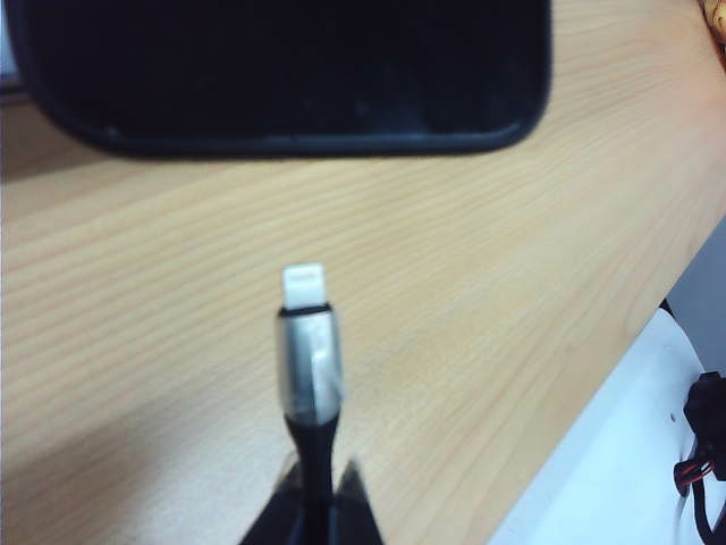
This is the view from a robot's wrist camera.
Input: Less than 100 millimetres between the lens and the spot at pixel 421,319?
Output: no
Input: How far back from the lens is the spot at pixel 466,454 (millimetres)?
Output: Approximately 208 millimetres.
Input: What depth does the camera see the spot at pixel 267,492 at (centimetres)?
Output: Estimated at 15.4 centimetres.
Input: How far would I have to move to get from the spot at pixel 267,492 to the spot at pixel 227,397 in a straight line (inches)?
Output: It comes to 1.2 inches.
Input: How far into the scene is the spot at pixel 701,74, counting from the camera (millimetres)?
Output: Its depth is about 590 millimetres.
